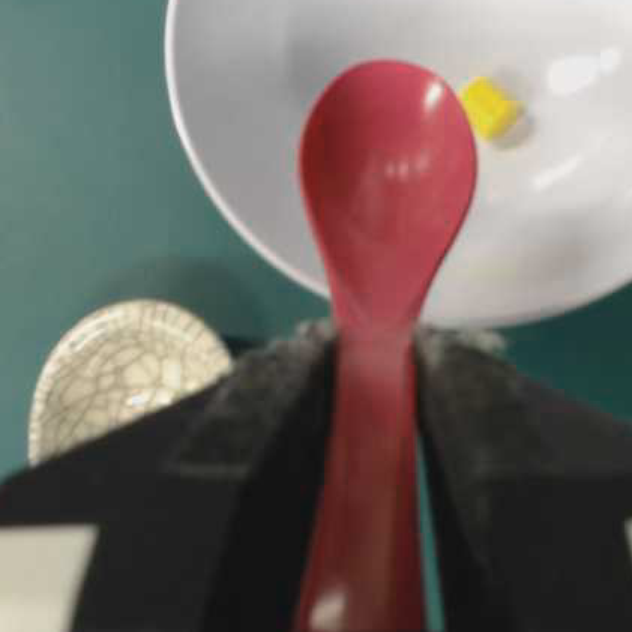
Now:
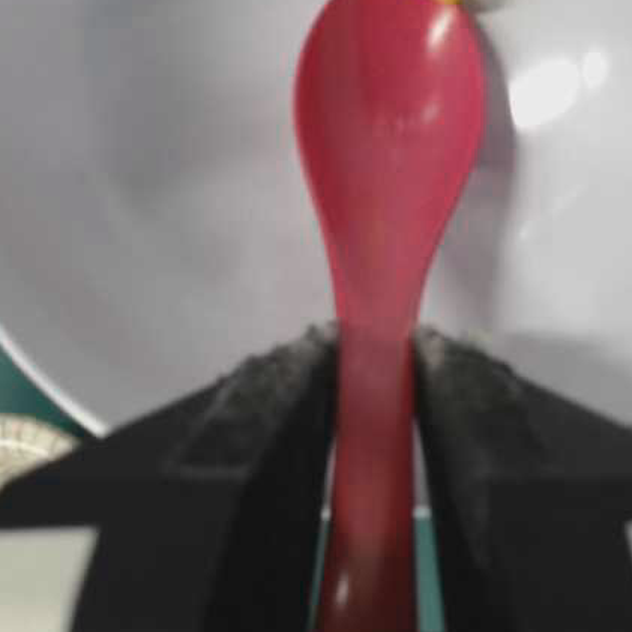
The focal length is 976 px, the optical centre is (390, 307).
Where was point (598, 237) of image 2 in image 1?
[603, 196]
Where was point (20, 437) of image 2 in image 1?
[165, 319]
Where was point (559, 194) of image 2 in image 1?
[575, 176]
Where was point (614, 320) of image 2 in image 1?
[614, 233]
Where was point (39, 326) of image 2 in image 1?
[227, 185]
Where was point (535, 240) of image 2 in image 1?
[557, 205]
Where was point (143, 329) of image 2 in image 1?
[286, 214]
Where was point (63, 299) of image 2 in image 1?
[241, 178]
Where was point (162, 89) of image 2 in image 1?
[309, 84]
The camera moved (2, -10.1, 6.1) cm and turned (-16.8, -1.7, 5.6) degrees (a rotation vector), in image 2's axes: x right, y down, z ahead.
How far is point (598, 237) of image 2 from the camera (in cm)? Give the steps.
Match in image 1: (603, 196)
Lens distortion: small
With the camera's turn undone = (603, 196) rotated by (16.8, 1.7, -5.6) degrees = (625, -139)
Shift in y = -139 - 237 = -376 px
Pixels from centre = -139 - 307 = -446 px
Depth = (focal length * move down - pixels from centre * move ahead) / shift = (976 * (-10.1) - (-446) * 6.1) / (-376) = (-9857.6 - (-2720.6)) / (-376) = -7137 / (-376) = 19.0 cm
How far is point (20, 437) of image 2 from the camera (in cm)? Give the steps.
Match in image 1: (165, 319)
Lens distortion: small
With the camera's turn undone = (165, 319) rotated by (16.8, 1.7, -5.6) degrees = (176, 48)
Shift in y = 48 - 437 = -389 px
Pixels from centre = 48 - 307 = -259 px
Depth = (focal length * move down - pixels from centre * move ahead) / shift = (976 * (-10.1) - (-259) * 6.1) / (-389) = (-9857.6 - (-1579.9)) / (-389) = -8277.7 / (-389) = 21.3 cm
